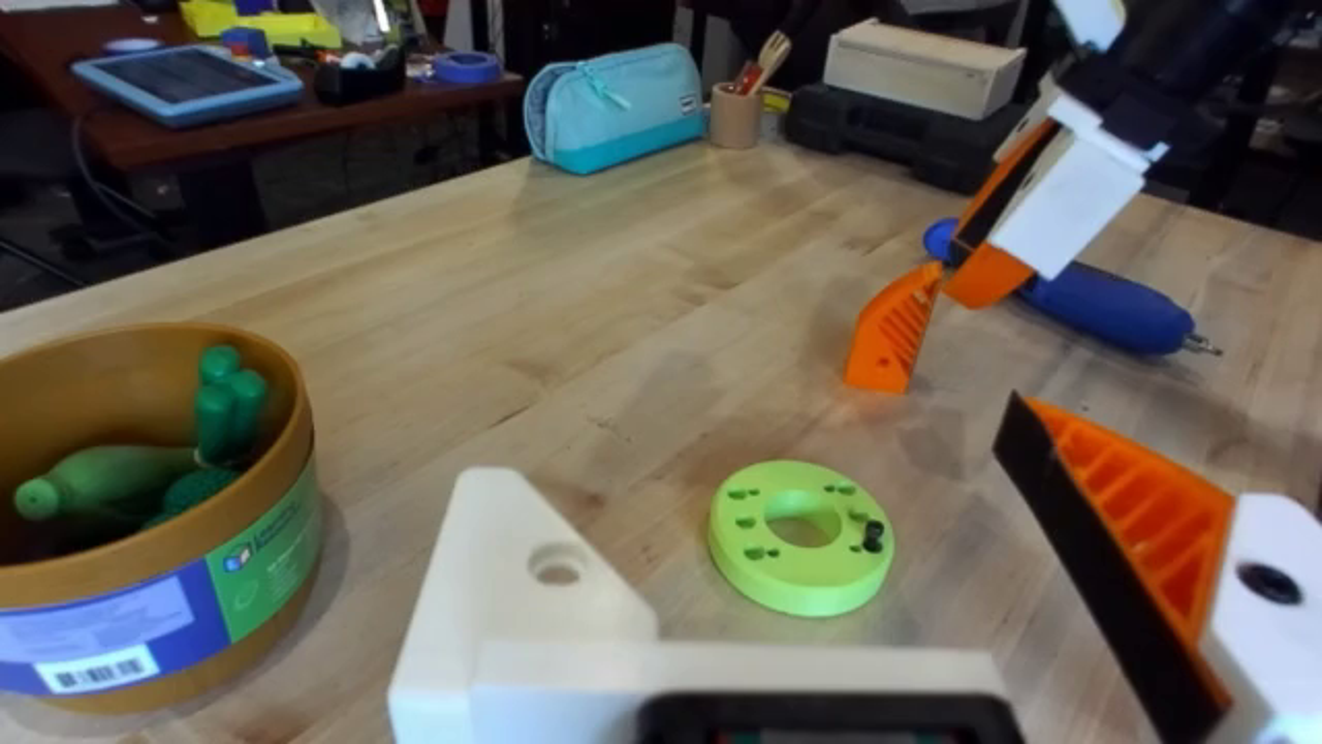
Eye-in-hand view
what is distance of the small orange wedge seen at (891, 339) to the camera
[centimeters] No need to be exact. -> 47 cm
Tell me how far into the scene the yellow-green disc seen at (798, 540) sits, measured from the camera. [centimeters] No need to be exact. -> 37 cm
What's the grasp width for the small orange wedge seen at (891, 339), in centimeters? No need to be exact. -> 4 cm
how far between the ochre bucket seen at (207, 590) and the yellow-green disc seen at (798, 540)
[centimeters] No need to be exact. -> 25 cm
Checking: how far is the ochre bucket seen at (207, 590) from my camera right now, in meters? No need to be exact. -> 0.26 m
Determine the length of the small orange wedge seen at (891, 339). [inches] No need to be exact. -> 3 in
